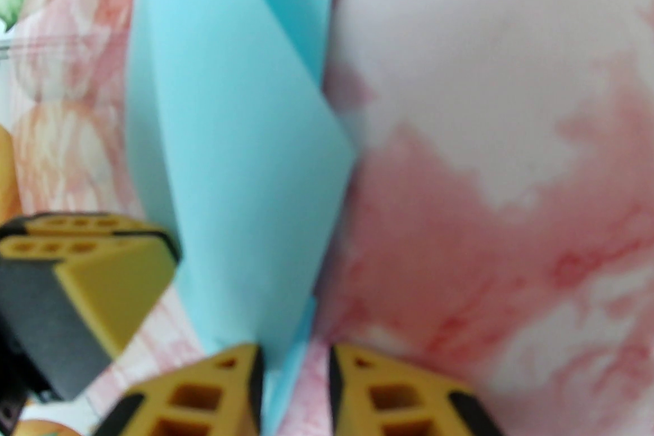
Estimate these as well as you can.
In the wrist-mounted camera's picture, how far above or below the tool's aim does the partly light-blue paper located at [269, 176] appear? Use centimeters. Use signs: + is down.
-4.6
The partly light-blue paper — how far ahead of the fingertips along the approach axis? Use centimeters.
2.0
